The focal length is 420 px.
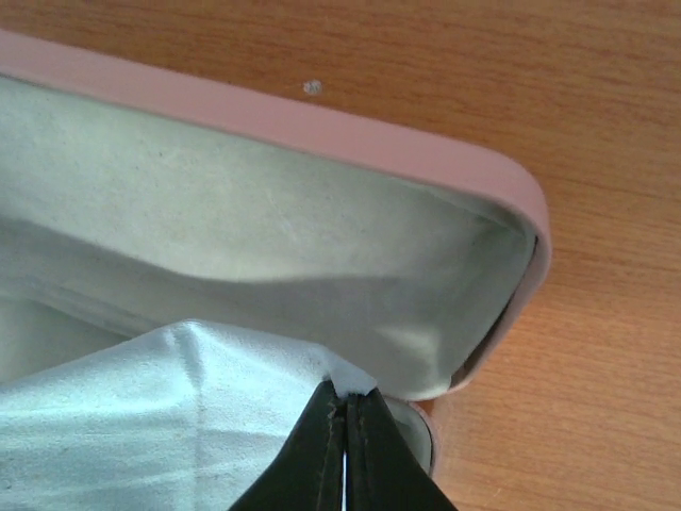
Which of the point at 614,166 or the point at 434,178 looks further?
the point at 614,166

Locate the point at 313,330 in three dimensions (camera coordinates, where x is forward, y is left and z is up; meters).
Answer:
(0.114, 0.007, -0.021)

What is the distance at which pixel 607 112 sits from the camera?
9.5 centimetres

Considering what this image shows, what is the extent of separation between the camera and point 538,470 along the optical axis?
124 millimetres

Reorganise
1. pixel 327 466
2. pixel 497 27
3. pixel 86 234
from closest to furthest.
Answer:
pixel 327 466, pixel 497 27, pixel 86 234

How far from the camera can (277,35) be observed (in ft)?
0.342

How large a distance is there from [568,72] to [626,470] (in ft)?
0.364

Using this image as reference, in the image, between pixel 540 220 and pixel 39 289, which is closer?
pixel 540 220

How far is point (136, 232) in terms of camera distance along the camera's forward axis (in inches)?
4.43

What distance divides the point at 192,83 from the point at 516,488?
142 mm

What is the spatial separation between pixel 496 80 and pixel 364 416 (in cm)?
8.1

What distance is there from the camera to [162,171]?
0.322 ft

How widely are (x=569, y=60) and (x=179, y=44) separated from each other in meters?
0.097

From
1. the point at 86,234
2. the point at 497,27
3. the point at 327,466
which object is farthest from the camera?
the point at 86,234

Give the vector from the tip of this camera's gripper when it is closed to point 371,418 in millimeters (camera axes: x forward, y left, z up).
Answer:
(-23, -4, 4)

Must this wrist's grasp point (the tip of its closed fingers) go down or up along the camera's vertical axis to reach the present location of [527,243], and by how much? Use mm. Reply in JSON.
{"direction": "up", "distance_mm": 34}

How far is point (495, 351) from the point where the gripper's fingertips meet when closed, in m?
0.047

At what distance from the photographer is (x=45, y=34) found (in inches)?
4.56

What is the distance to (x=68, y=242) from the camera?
0.394 ft

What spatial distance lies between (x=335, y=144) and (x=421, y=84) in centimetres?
4.5

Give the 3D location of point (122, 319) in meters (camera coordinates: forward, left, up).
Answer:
(0.124, 0.065, -0.020)

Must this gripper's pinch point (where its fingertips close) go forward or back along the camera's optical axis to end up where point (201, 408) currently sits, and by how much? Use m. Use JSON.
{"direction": "forward", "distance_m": 0.019}

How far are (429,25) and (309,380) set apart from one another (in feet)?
0.288

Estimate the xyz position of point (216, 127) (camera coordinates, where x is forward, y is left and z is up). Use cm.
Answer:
(7.0, 2.1, 2.1)

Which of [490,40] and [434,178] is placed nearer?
[434,178]

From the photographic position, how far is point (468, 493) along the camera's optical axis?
5.18 inches

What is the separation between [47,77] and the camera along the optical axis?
7.4 cm
